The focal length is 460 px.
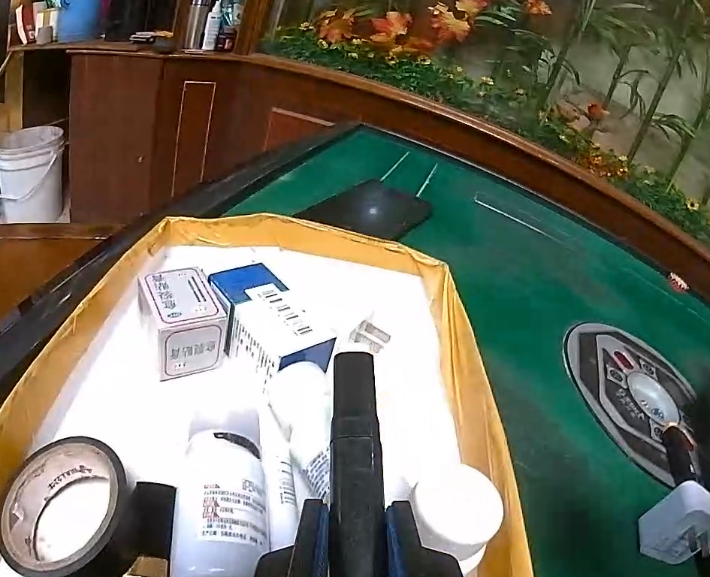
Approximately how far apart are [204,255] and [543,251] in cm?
38.3

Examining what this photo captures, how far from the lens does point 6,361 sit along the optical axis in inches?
7.06

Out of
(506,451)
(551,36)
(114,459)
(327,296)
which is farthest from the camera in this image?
(551,36)

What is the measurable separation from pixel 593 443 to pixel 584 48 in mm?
1285

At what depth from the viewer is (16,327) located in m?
0.20

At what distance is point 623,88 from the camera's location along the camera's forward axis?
1.12 meters

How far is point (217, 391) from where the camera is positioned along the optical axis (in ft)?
0.68

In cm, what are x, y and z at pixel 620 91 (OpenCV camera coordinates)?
(77.4, -63.9, 113.2)

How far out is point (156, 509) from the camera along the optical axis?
0.438 feet

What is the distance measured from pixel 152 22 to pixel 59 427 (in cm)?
160.9

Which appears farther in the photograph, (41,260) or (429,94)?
(429,94)

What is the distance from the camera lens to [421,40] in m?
1.21

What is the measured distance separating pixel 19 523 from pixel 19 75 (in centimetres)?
204.5

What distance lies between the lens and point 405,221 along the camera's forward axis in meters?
0.42

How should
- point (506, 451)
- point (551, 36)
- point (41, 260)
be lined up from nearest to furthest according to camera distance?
point (506, 451) < point (41, 260) < point (551, 36)

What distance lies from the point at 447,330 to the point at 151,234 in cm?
18.1

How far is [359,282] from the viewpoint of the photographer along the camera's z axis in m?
0.28

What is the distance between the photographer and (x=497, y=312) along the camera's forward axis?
35.5 cm

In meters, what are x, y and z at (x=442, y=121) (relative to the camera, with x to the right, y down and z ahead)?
(0.245, -0.487, 1.248)

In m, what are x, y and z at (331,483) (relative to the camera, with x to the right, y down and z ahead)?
(-0.006, 0.052, 0.116)

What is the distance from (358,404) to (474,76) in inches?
53.37

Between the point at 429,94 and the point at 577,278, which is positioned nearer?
the point at 577,278
